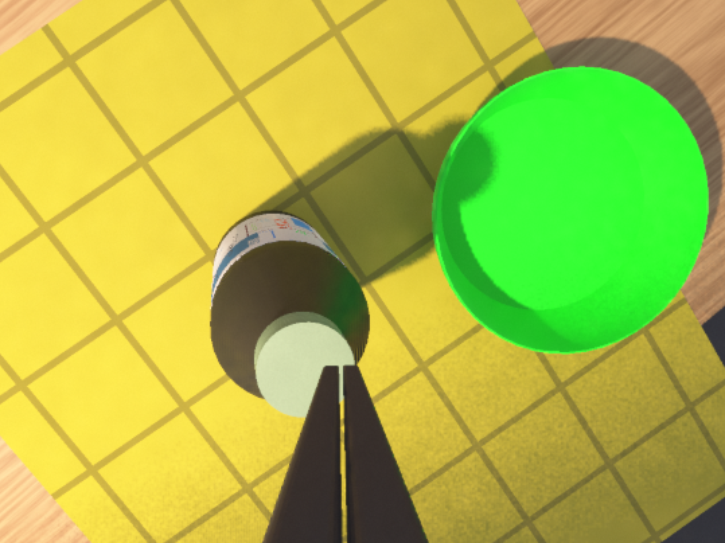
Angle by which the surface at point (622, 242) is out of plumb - 90 degrees
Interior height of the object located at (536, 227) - 36 mm
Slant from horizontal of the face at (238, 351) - 64 degrees
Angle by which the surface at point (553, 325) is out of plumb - 24 degrees
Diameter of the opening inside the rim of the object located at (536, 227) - 137 mm
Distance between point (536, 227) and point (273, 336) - 220 mm
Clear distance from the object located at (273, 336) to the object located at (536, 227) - 48 mm
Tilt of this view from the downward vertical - 15 degrees
